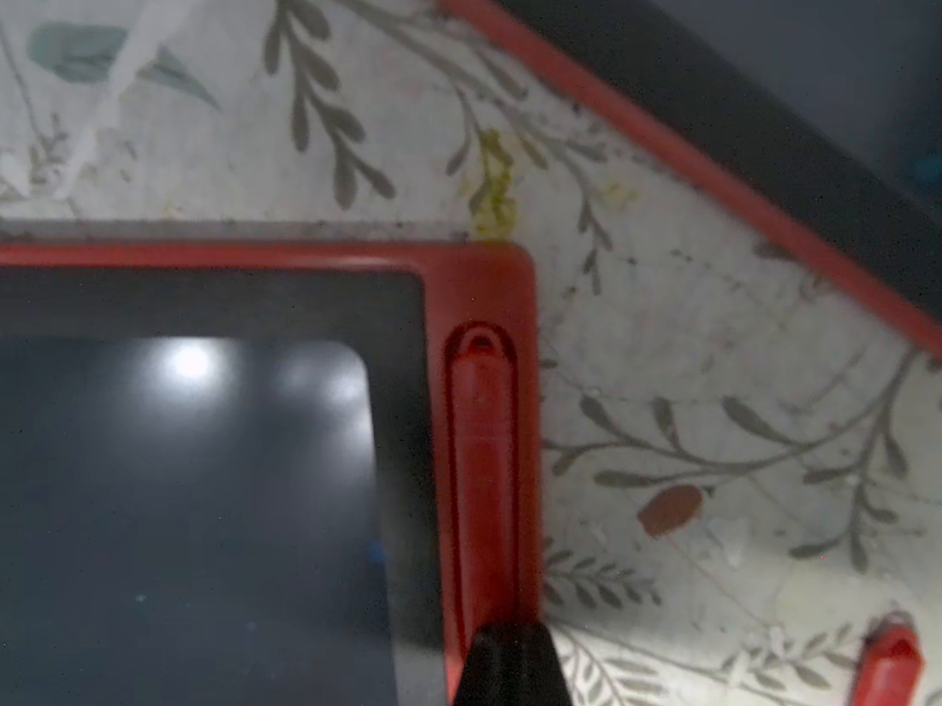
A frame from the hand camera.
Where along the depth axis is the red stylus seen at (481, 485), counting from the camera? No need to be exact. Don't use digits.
Three inches

